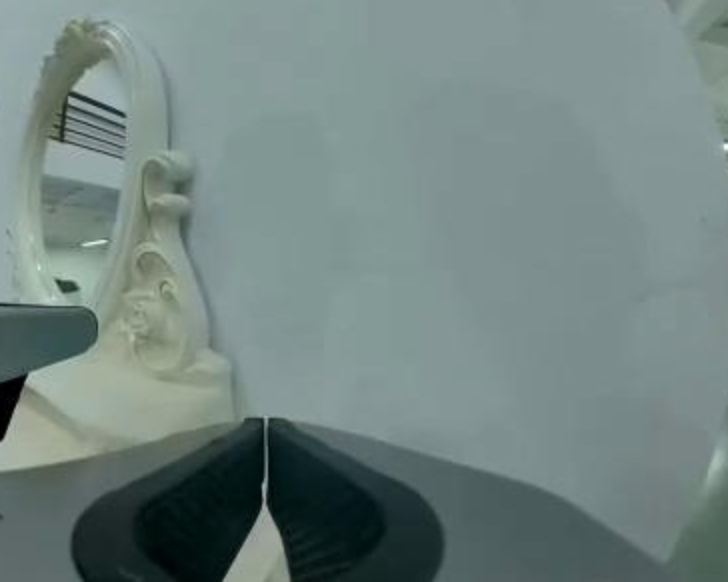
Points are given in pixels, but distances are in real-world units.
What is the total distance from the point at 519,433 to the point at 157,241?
20.39 inches

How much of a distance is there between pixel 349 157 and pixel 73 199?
622 mm

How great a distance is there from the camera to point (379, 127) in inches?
13.01

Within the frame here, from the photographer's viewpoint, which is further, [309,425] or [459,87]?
[309,425]

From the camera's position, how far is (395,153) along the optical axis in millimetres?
332

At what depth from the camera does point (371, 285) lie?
1.145 feet

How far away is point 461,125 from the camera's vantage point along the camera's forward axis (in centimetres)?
32.0

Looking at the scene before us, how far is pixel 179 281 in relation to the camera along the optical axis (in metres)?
0.348

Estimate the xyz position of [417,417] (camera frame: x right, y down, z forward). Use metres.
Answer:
(0.065, 0.144, 0.352)

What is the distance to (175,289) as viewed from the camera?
1.137 ft

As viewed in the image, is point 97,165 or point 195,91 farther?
point 97,165

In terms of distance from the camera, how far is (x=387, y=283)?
0.346m

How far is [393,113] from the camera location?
12.87 inches

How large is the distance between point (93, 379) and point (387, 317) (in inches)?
17.83

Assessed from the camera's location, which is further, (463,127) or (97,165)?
(97,165)

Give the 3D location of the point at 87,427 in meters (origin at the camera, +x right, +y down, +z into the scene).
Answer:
(-0.321, 0.180, 0.251)

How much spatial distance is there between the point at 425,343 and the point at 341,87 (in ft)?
1.037

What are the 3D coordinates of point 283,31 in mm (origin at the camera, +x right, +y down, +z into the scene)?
(-86, -362, 328)

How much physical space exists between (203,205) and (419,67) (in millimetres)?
333

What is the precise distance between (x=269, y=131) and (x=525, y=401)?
0.442 m

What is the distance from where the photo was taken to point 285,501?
92 mm
